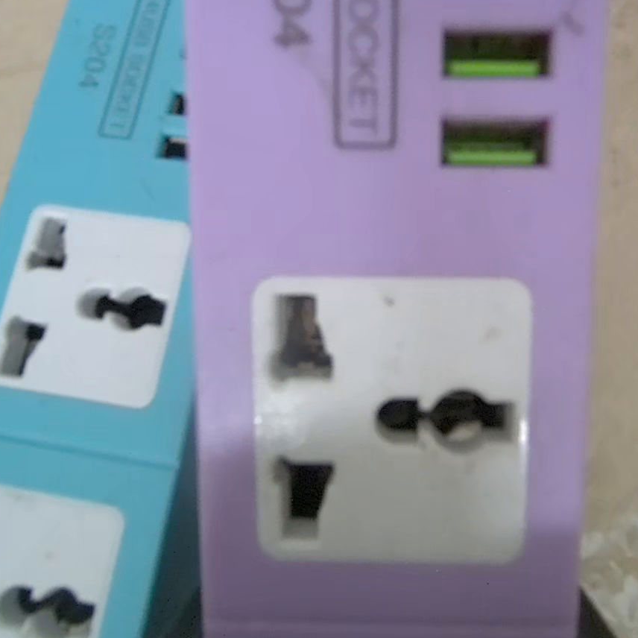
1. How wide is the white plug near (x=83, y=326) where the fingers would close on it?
3.4 cm.
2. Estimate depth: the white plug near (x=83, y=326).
9.7 cm.
